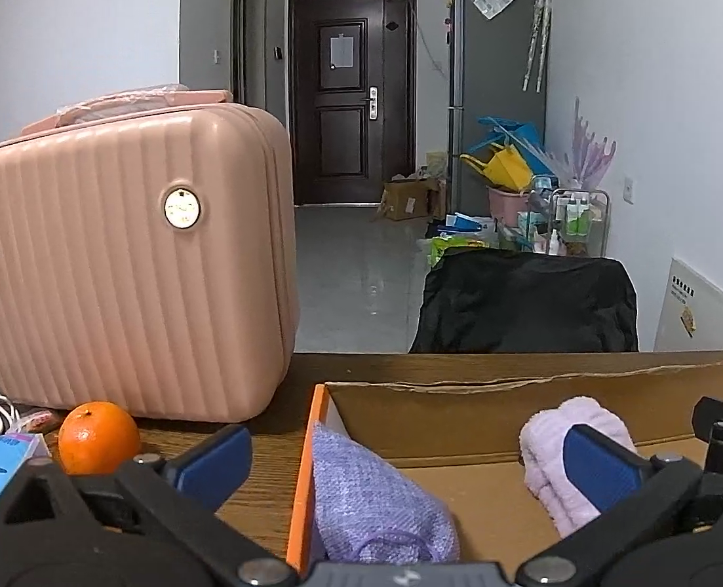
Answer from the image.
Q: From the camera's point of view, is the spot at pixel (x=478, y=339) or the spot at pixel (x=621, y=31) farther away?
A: the spot at pixel (x=621, y=31)
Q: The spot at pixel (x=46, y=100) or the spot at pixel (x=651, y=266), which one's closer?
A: the spot at pixel (x=651, y=266)
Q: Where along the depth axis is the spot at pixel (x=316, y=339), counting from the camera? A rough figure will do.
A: about 7 ft
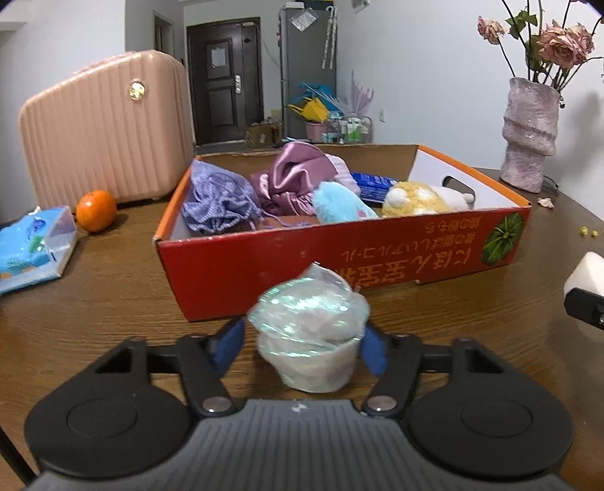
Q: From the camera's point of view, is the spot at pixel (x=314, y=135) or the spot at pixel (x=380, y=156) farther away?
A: the spot at pixel (x=314, y=135)
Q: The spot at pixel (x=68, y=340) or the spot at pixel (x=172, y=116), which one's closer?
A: the spot at pixel (x=68, y=340)
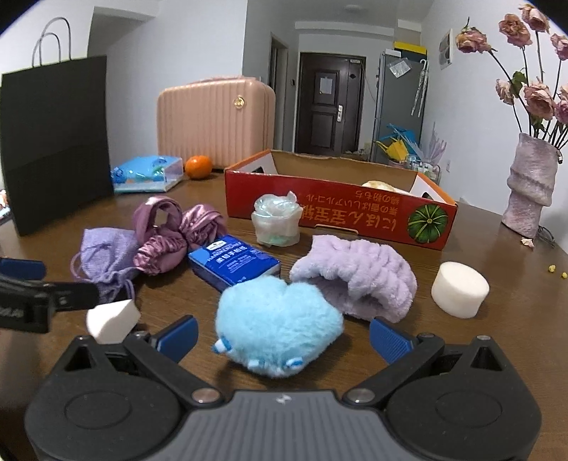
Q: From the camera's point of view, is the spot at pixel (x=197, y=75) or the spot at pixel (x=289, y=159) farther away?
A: the spot at pixel (x=197, y=75)
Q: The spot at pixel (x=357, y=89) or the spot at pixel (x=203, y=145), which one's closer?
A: the spot at pixel (x=203, y=145)
